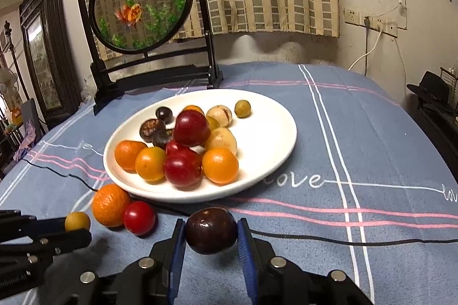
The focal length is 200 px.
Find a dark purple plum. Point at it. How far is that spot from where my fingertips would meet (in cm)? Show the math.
Where the fingertips would meet: at (214, 229), depth ≈ 12.9 cm
Dark purple plum: at (211, 230), depth ≈ 10.6 cm
Forward = object depth - fingertip depth = 10.6 - 12.9 = -2.3 cm
Right of the fingertips ≈ -0.2 cm
Down from the fingertips ≈ -0.6 cm
Total distance = √(forward² + right² + down²) = √((-2.3)² + (-0.2)² + (-0.6)²) = 2.4 cm
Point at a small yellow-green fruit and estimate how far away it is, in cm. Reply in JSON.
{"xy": [77, 222], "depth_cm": 14.0}
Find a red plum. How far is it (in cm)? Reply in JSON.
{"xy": [139, 217], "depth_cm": 16.9}
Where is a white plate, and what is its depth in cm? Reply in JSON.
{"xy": [281, 130], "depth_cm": 24.1}
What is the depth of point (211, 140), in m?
0.219
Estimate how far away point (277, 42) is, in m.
0.835
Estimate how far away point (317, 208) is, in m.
0.166
